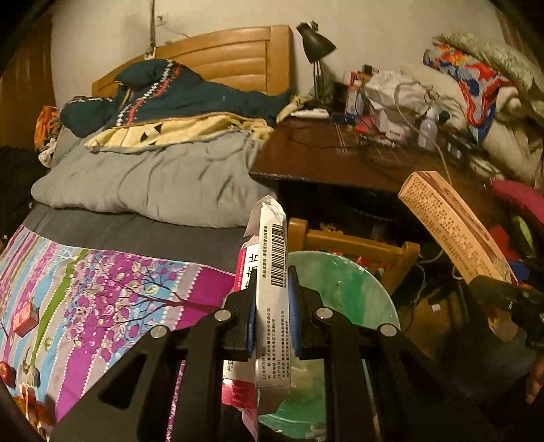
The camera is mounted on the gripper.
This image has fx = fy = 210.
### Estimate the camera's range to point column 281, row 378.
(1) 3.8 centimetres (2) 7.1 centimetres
2

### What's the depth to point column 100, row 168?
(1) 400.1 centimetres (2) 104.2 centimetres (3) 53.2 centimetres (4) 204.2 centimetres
3

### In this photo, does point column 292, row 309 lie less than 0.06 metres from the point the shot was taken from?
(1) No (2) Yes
1

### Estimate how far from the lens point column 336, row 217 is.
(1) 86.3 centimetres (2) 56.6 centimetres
2

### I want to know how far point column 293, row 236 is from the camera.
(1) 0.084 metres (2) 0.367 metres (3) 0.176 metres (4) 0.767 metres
2

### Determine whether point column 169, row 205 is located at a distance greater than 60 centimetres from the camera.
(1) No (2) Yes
1

